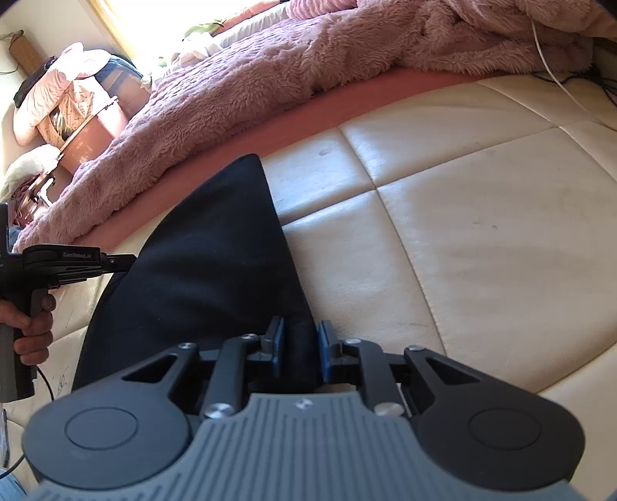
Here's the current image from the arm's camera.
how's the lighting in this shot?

Daylit, with a bright patch at the top left

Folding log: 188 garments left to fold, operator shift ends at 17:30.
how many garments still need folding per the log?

There are 188 garments left to fold.

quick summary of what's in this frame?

A dark two-finger gripper is at a folded piece of cloth on a cream quilted surface, with pink bedding behind it and a hand holding another device at the left.

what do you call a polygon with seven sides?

A heptagon

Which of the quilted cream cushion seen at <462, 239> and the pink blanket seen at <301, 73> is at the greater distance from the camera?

the pink blanket

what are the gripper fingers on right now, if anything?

The near edge of the black fabric

